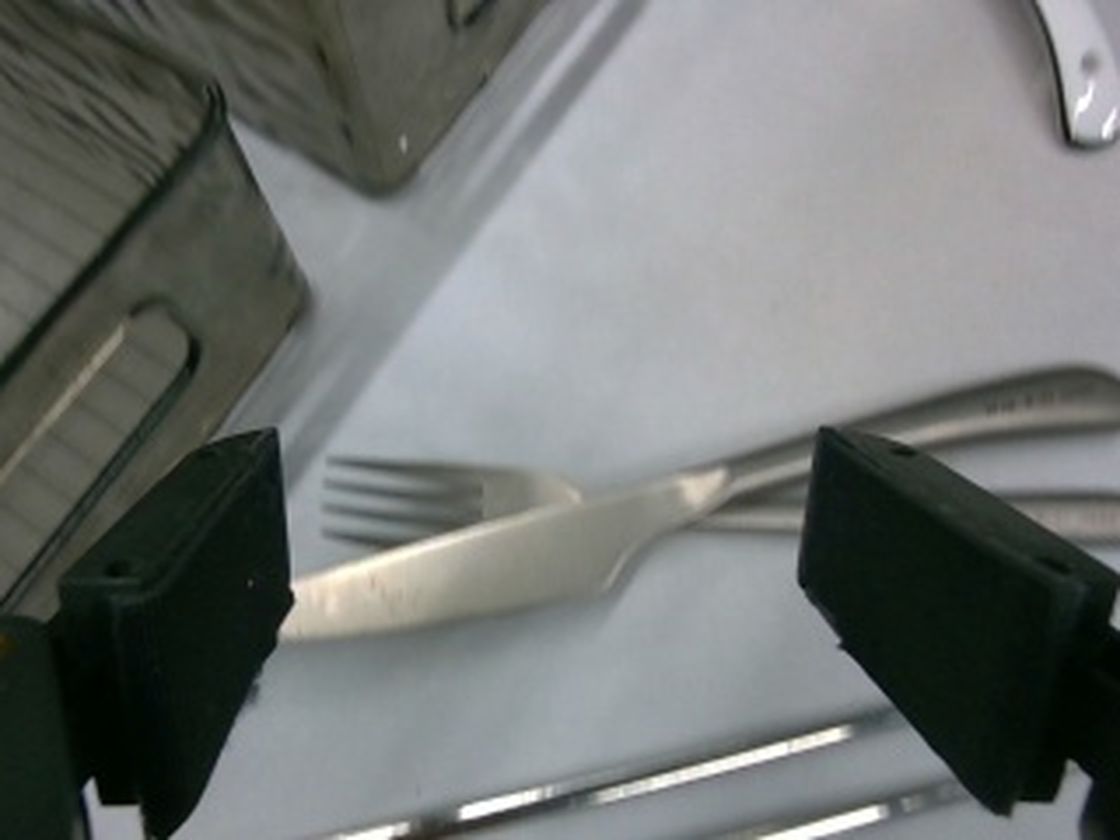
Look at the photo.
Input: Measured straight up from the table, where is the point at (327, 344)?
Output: It's 0.0 centimetres up.
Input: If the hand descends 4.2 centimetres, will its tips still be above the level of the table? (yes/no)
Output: Yes
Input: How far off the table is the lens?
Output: The camera is at 18.5 centimetres.
